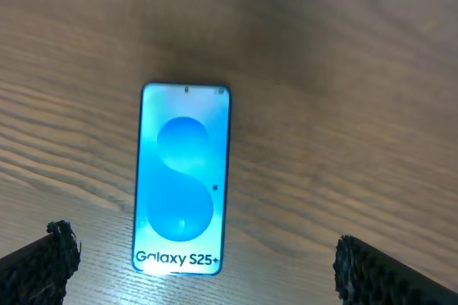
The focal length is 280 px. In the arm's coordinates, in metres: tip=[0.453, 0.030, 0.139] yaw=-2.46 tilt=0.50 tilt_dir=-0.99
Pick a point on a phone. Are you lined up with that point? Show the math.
Phone: pixel (181, 191)
Spot straight below the gripper: (195, 201)
Error right in the image ~ -0.012 m
Error up in the image ~ 0.007 m
Image right, in the arm's axes = (cos(yaw), sin(yaw)) = (cos(-2.46), sin(-2.46)) = (-0.777, -0.630)
Image up, in the arm's axes = (-sin(yaw), cos(yaw)) = (0.630, -0.777)
Move = error right * image right + error up * image up = -0.012 * (-0.777, -0.630) + 0.007 * (0.630, -0.777) = (0.014, 0.002) m
Goal = tip + move = (0.453, 0.030) + (0.014, 0.002) = (0.467, 0.032) m
Length of the move = sqrt(0.014**2 + 0.002**2) = 0.014 m
Lined up (within 0.02 m)? 0.014 < 0.02, so yes
